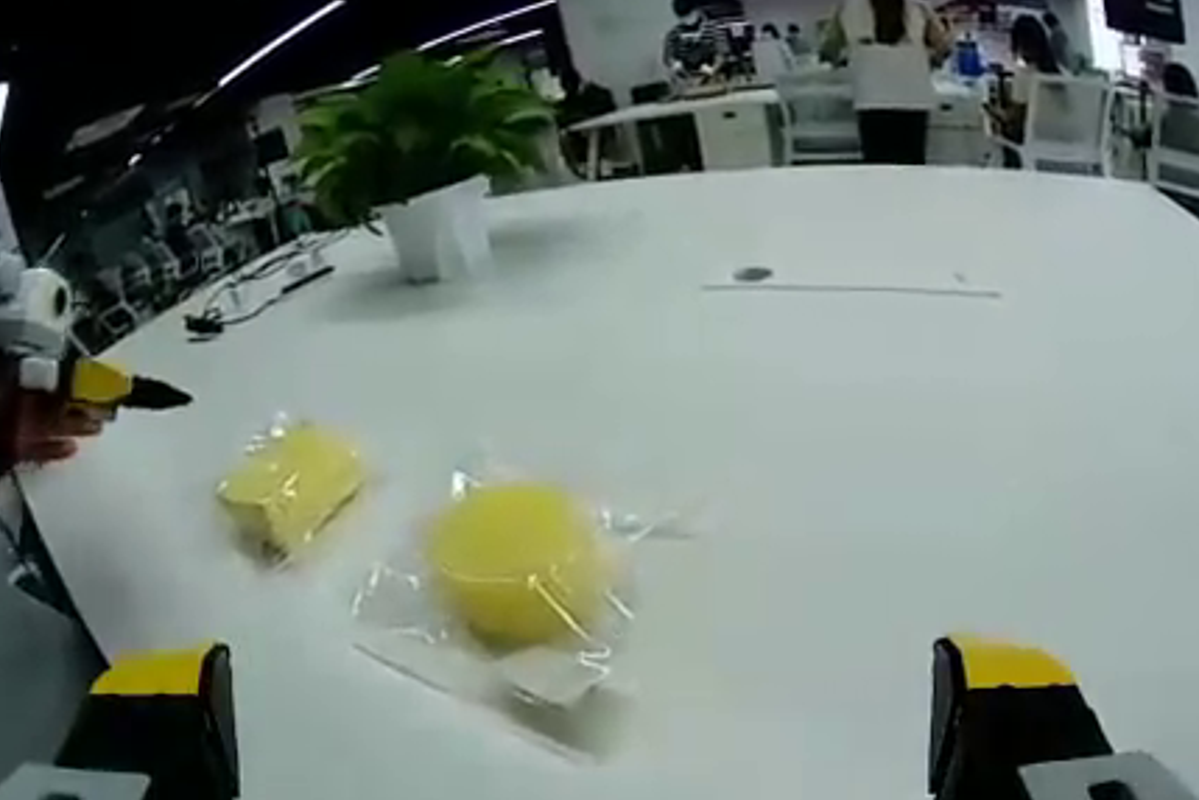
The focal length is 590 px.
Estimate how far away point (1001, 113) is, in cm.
195.4
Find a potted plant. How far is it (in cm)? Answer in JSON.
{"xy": [406, 149], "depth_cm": 68.5}
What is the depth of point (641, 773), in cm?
18.5
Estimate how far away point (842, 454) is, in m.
0.312
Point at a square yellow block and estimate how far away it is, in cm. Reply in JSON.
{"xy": [283, 493], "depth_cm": 33.6}
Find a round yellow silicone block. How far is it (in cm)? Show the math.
Pixel: (518, 563)
Opposite edges: (438, 584), (601, 543)
Apparent size = √((601 - 438)² + (584 - 543)²) = 168 px
True size ≈ 7.7 cm
Distance = focal length · true size / apparent size = 590 · 7.7 / 168 = 27.0 cm
